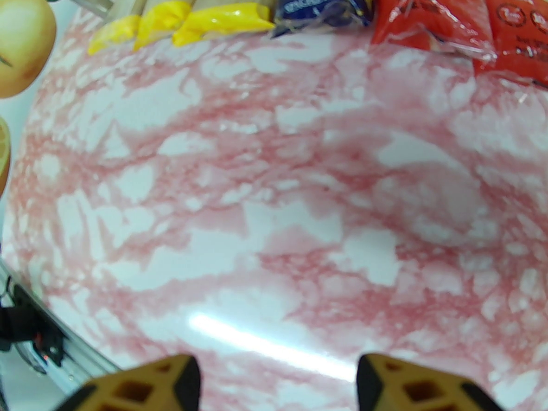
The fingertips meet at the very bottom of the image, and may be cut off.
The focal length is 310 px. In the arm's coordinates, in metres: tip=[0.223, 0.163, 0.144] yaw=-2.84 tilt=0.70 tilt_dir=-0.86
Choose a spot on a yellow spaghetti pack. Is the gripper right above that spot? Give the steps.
Yellow spaghetti pack: pixel (215, 17)
Where the gripper would land: (342, 313)
Gap right in the picture ≈ -0.063 m
Gap up in the picture ≈ 0.208 m
Picture right, in the arm's axes = (cos(yaw), sin(yaw)) = (cos(-2.84), sin(-2.84)) = (-0.955, -0.297)
Picture up, in the arm's axes = (-sin(yaw), cos(yaw)) = (0.297, -0.955)
Move = gap right × picture right + gap up × picture up = -0.063 × (-0.955, -0.297) + 0.208 × (0.297, -0.955) = (0.122, -0.180) m
Target = tip + move = (0.223, 0.163) + (0.122, -0.180) = (0.345, -0.017) m
Length of the move = √(0.122² + (-0.180)²) = 0.217 m
Lined up (within 0.02 m)? 0.217 ≥ 0.02, so no
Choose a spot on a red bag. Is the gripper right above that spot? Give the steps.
Red bag: pixel (436, 23)
Where the gripper would land: (342, 313)
Gap right in the picture ≈ 0.079 m
Gap up in the picture ≈ 0.164 m
Picture right, in the arm's axes = (cos(yaw), sin(yaw)) = (cos(-2.84), sin(-2.84)) = (-0.955, -0.297)
Picture up, in the arm's axes = (-sin(yaw), cos(yaw)) = (0.297, -0.955)
Move = gap right × picture right + gap up × picture up = 0.079 × (-0.955, -0.297) + 0.164 × (0.297, -0.955) = (-0.027, -0.180) m
Target = tip + move = (0.223, 0.163) + (-0.027, -0.180) = (0.196, -0.017) m
Length of the move = √((-0.027)² + (-0.180)²) = 0.182 m
Lined up (within 0.02 m)? 0.182 ≥ 0.02, so no
